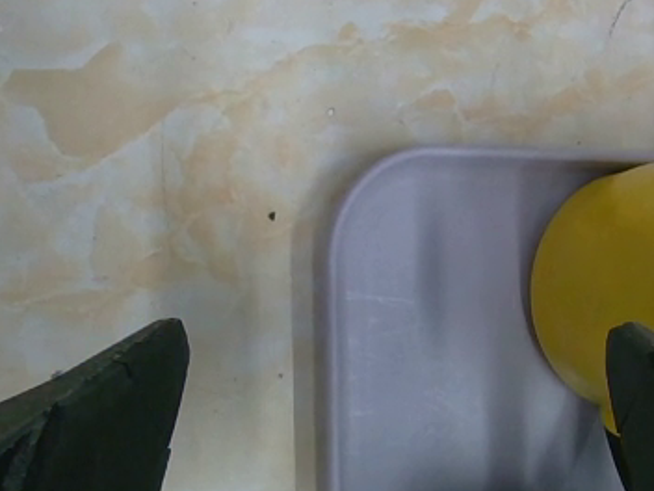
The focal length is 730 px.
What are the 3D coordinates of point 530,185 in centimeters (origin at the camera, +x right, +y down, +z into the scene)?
(6.9, -2.0, 24.0)

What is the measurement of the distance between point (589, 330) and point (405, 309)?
0.185ft

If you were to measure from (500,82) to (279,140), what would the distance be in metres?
0.08

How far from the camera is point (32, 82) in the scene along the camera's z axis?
20.0cm

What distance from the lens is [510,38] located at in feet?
0.80

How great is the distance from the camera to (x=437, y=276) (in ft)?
0.76

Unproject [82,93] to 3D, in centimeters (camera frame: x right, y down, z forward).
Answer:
(-6.6, -4.1, 20.3)

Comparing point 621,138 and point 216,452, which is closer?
point 216,452

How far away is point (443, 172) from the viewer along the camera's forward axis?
0.23 metres

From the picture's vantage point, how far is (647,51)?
25.9 centimetres

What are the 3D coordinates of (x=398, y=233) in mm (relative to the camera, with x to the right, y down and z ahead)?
(23, -4, 227)

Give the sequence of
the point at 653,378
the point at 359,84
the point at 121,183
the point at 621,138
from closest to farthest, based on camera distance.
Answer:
the point at 653,378 < the point at 121,183 < the point at 359,84 < the point at 621,138

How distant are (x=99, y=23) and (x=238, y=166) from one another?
0.176ft

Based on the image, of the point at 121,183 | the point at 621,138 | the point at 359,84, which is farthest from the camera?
the point at 621,138

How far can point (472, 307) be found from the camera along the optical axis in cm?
23.4

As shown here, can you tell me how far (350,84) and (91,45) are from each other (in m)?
0.07

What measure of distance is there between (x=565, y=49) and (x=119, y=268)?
165 mm

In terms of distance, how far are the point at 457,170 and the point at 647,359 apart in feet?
0.40

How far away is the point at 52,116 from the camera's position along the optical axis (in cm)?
20.1

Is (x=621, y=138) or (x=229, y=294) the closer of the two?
(x=229, y=294)

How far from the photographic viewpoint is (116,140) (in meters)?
0.21

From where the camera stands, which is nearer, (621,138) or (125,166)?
(125,166)

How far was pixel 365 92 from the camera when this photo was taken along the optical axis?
8.94 inches
